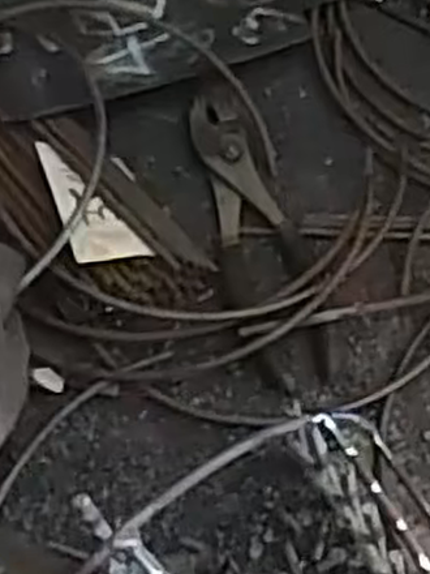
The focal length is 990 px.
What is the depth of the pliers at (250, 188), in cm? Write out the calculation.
Opposite edges: (210, 80), (293, 396)
Physical size parallel to the image plane ~ 18.3 cm
Apparent size = sqrt((293 - 210)**2 + (396 - 80)**2) = 327 px
Distance = focal length * physical size / apparent size = 990 * 18.3 / 327 = 55.4 cm
